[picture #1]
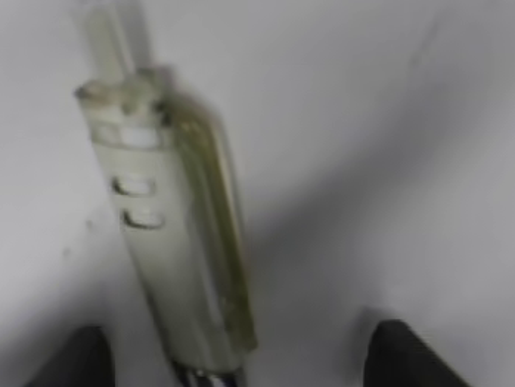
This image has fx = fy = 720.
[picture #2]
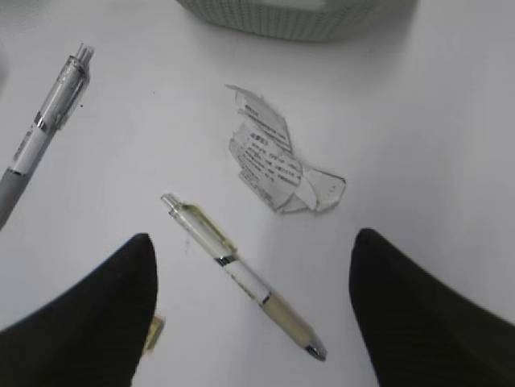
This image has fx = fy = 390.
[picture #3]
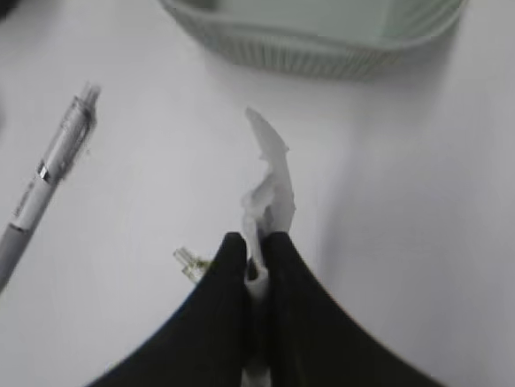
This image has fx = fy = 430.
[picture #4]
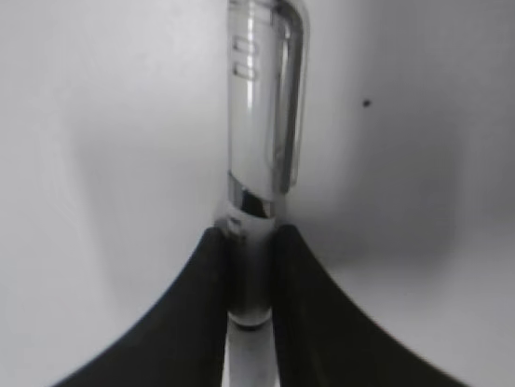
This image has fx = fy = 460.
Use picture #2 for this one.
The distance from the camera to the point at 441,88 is 267 mm.
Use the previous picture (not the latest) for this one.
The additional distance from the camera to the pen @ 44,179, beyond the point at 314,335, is 186 mm.
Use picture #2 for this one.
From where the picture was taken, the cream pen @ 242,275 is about 252 mm away.
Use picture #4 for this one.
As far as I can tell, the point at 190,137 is 109 mm from the camera.
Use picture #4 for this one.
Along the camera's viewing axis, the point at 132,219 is 122 mm out.
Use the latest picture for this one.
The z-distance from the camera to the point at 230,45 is 94 mm.
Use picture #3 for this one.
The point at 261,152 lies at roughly 263 mm from the camera.
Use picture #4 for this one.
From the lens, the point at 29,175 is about 117 mm away.
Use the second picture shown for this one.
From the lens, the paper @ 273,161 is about 228 mm away.
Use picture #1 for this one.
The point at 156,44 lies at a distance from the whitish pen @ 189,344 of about 43 mm.
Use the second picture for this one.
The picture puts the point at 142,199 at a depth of 261 mm.
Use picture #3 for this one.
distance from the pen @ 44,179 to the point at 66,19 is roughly 98 mm
